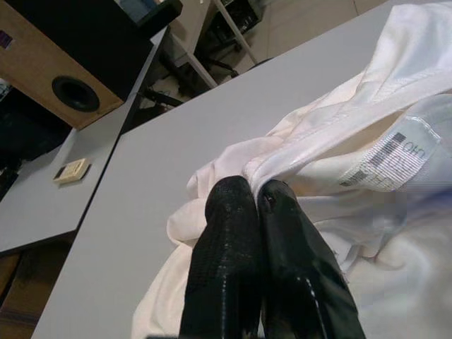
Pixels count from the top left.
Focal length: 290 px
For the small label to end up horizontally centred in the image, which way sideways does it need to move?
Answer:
left
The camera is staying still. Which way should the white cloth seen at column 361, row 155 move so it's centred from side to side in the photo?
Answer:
left
